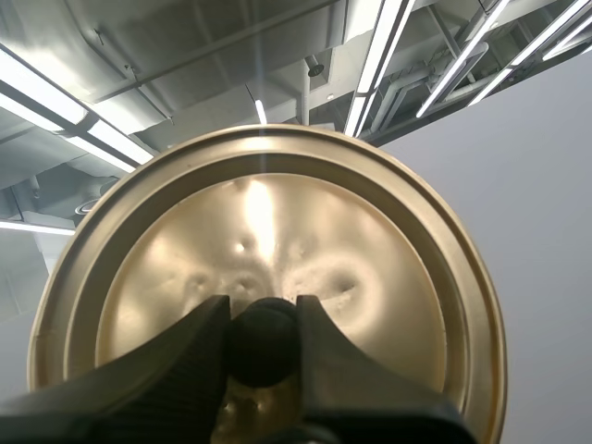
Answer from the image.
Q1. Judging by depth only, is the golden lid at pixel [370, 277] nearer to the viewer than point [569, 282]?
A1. Yes.

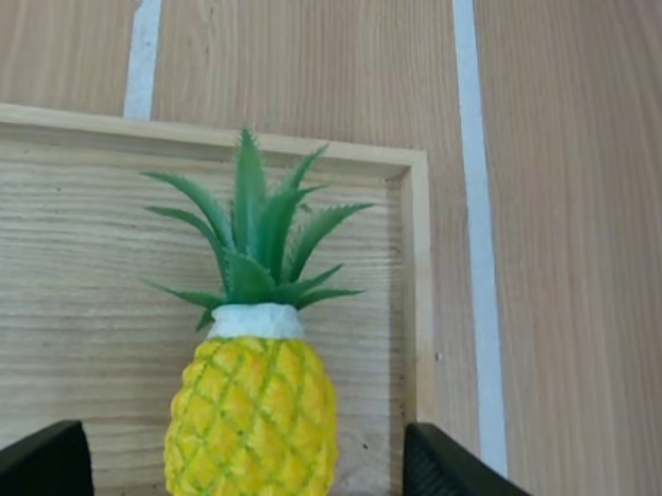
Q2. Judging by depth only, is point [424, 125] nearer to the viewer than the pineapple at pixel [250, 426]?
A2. No.

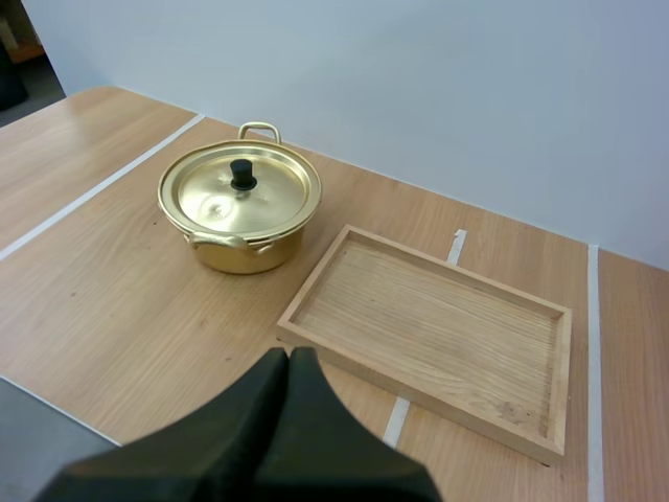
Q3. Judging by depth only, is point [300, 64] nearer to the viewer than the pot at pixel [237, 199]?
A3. No.

